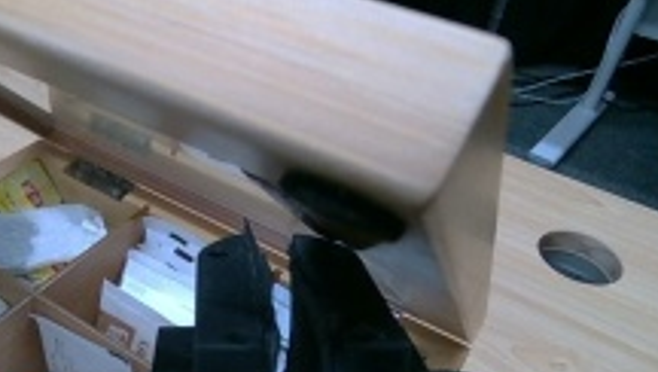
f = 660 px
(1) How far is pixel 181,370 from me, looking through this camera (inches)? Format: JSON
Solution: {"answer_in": 3.0}
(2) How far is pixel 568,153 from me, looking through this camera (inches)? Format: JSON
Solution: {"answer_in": 74.0}
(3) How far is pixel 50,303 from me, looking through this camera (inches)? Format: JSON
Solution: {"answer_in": 9.2}
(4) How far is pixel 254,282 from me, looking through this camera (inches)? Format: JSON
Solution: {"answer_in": 3.5}
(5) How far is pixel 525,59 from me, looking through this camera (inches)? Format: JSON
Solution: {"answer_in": 92.1}
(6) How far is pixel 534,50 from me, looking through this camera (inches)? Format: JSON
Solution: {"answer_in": 91.3}
